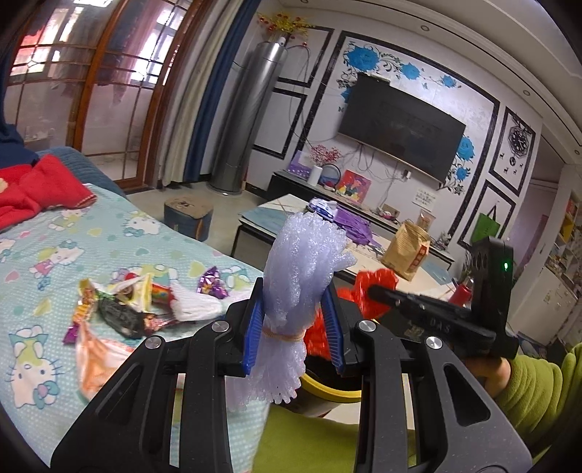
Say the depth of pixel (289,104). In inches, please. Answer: 88.4
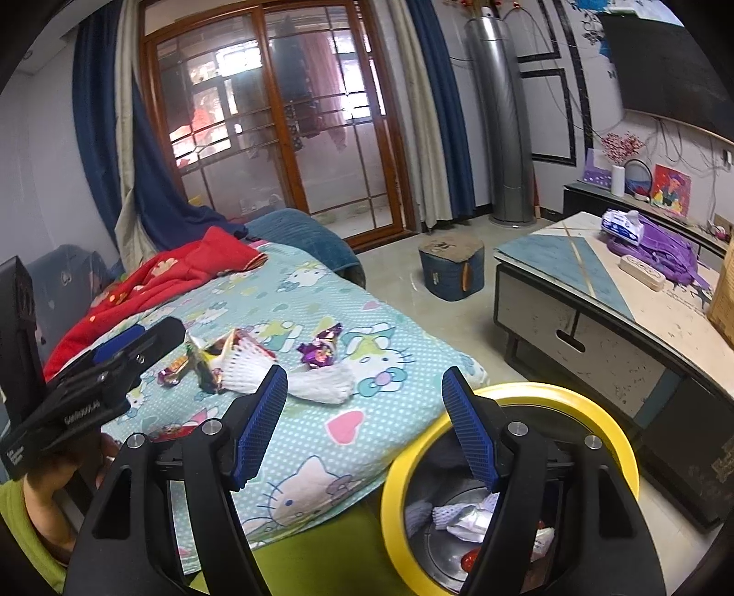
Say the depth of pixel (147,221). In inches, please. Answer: 43.1
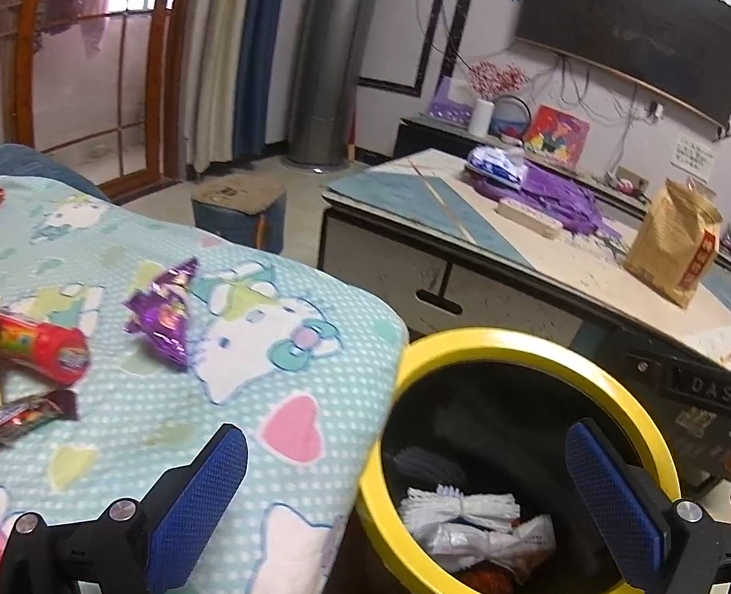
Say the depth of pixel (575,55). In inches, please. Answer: 60.5
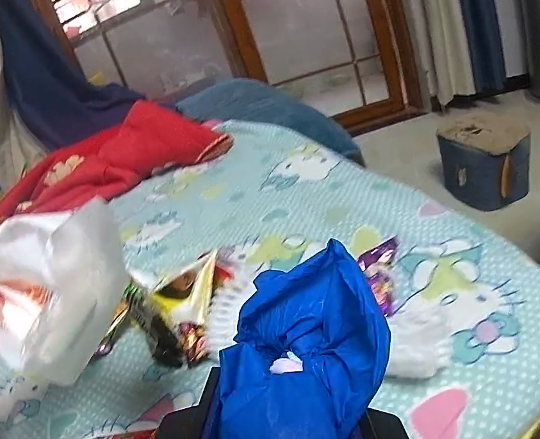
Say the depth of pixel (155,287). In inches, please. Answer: 12.0
